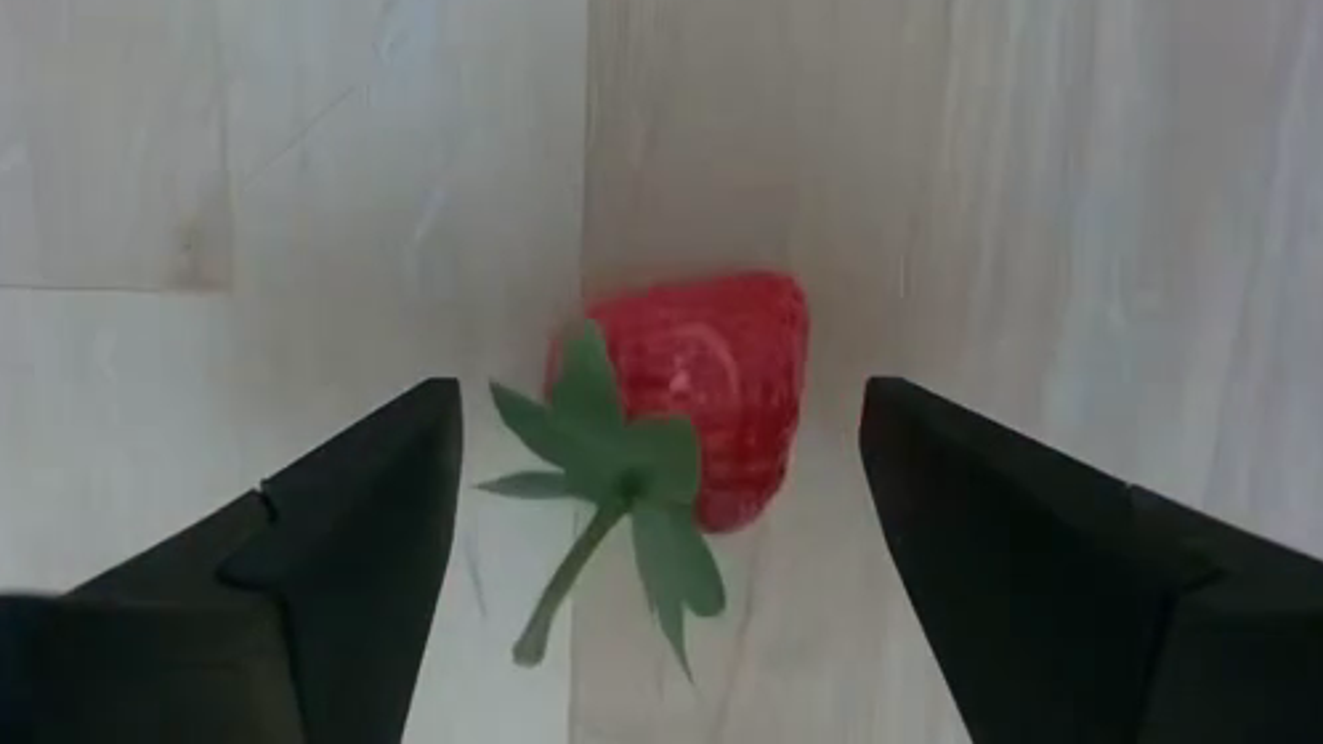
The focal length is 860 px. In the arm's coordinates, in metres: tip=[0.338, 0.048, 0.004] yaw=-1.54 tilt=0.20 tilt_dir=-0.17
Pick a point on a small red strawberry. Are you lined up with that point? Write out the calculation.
Small red strawberry: pixel (702, 386)
Going straight down, the gripper lands at: (671, 423)
Error right in the image ≈ 0.002 m
Error up in the image ≈ 0.007 m
Image right, in the arm's axes = (cos(yaw), sin(yaw)) = (cos(-1.54), sin(-1.54)) = (0.031, -1.000)
Image up, in the arm's axes = (-sin(yaw), cos(yaw)) = (1.000, 0.031)
Move = error right * image right + error up * image up = 0.002 * (0.031, -1.000) + 0.007 * (1.000, 0.031) = (0.007, -0.002) m
Target = tip + move = (0.338, 0.048) + (0.007, -0.002) = (0.345, 0.046) m
Distance to move = sqrt(0.007^2 + (-0.002)^2) = 0.007 m
Lined up (within 0.02 m)? 0.007 < 0.02, so yes
